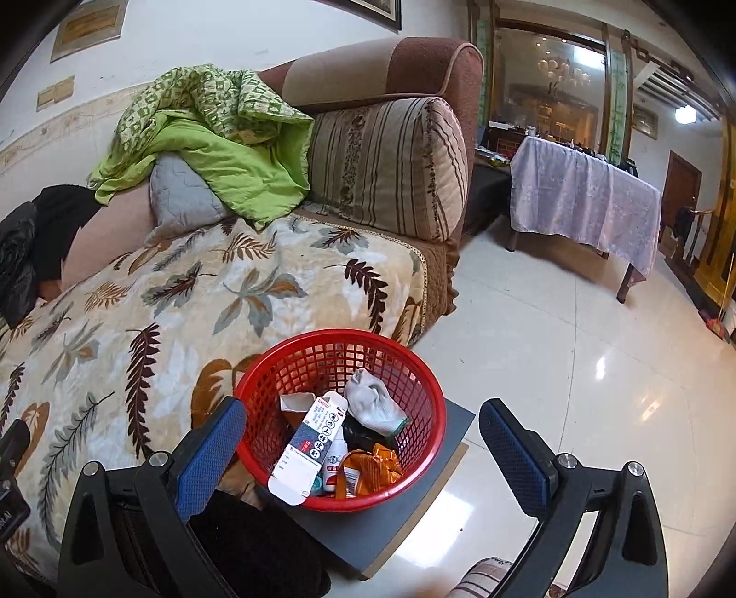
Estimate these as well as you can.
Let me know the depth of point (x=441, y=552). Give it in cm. Its depth is about 44.5cm.
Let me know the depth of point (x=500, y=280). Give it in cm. Its depth is about 131.6cm.
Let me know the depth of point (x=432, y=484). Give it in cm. Its depth is about 35.4cm.
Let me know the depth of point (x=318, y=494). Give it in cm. Its depth is about 26.8cm.
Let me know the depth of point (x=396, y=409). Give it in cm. Its depth is about 32.6cm.
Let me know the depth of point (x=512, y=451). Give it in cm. Its depth is about 7.5cm.
